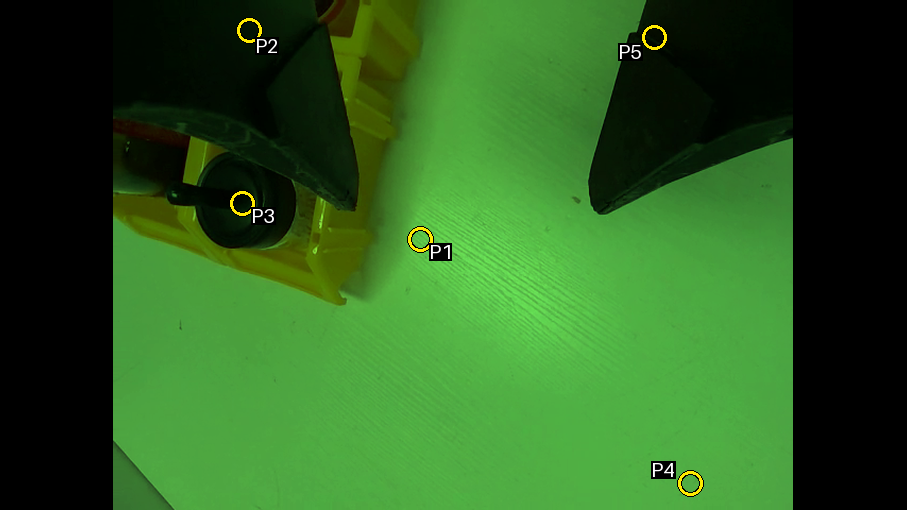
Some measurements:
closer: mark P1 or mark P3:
Mark P3
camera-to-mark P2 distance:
73 millimeters
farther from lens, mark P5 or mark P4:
Mark P4
